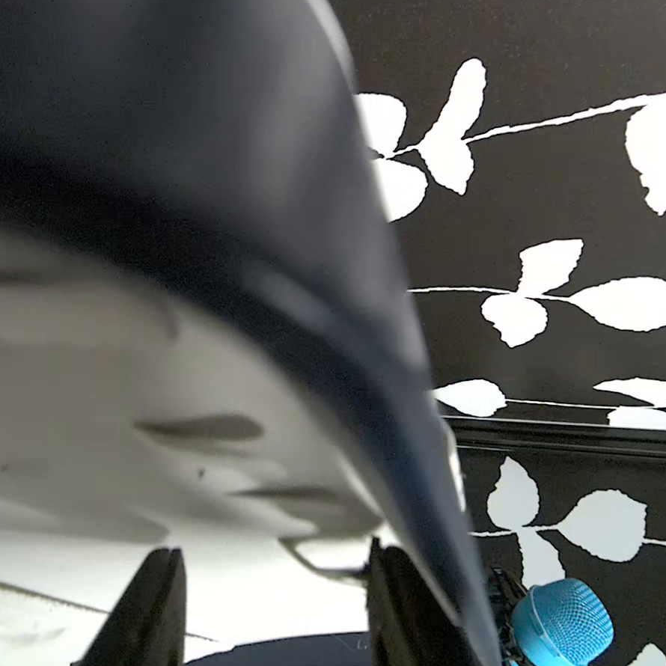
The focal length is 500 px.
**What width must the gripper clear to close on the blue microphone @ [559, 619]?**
The blue microphone @ [559, 619]: about 60 mm.

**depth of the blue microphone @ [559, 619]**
The depth is 331 mm.

